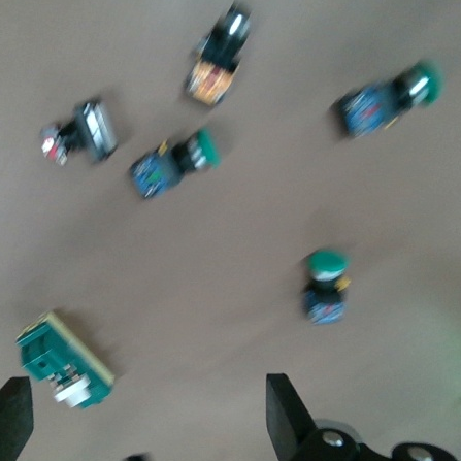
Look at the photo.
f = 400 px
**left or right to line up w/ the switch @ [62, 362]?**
left

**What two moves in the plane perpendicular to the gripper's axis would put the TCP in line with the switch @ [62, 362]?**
left by 0.108m; down by 0.104m

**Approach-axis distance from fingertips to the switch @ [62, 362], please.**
0.252m

